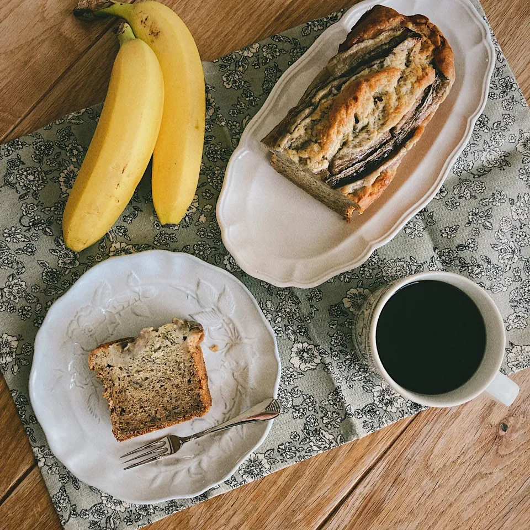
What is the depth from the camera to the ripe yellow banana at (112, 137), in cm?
73.3
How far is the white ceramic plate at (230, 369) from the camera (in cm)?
76.8
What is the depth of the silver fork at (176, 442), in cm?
75.9
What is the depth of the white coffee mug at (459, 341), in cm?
72.8
